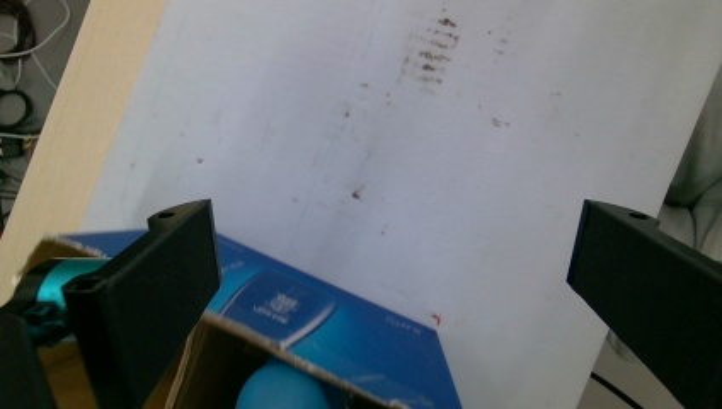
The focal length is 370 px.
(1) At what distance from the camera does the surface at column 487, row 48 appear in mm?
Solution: approximately 339 mm
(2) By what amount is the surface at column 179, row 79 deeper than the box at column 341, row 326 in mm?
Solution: approximately 108 mm
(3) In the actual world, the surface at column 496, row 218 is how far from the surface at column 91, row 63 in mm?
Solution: approximately 437 mm
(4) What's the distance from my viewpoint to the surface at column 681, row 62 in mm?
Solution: approximately 328 mm
